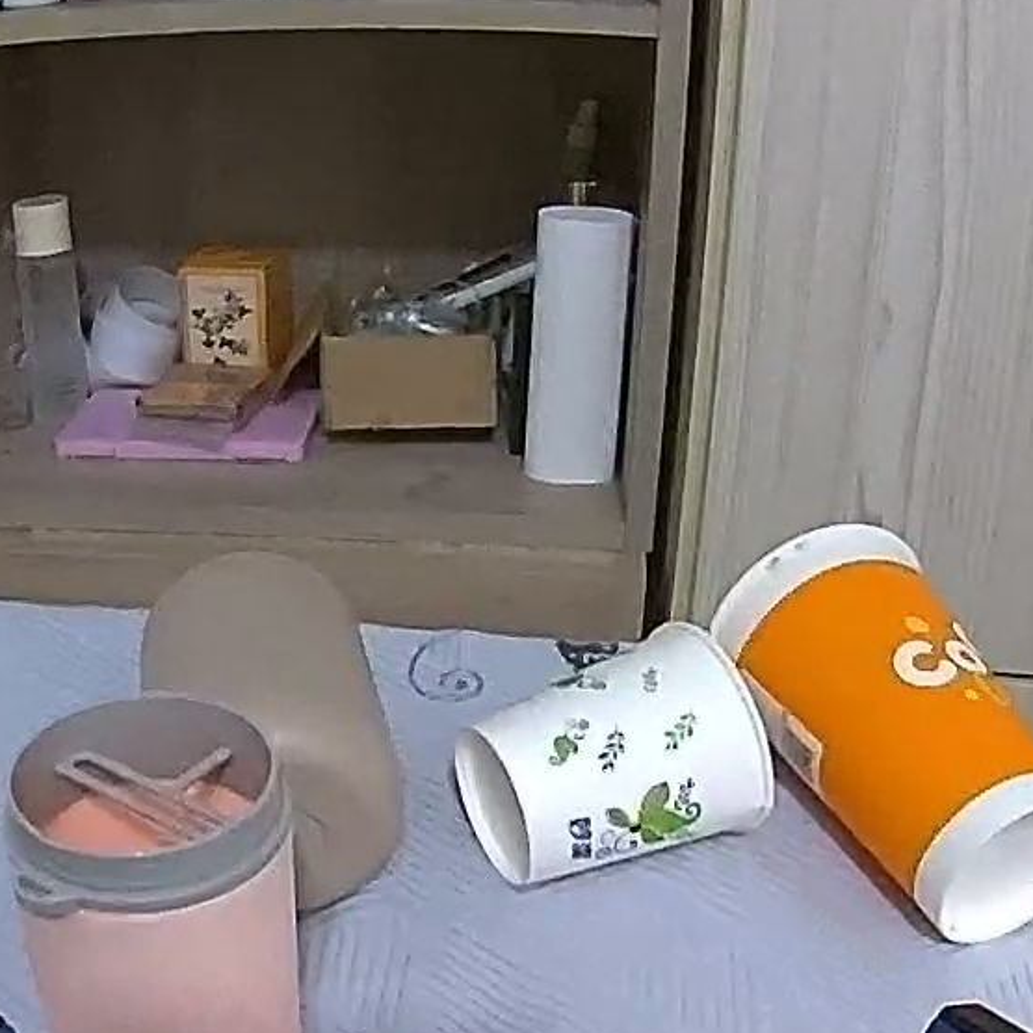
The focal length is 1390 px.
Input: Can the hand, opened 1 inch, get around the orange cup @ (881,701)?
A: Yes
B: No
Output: B
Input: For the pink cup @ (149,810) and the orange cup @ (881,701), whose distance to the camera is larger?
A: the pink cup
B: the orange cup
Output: B
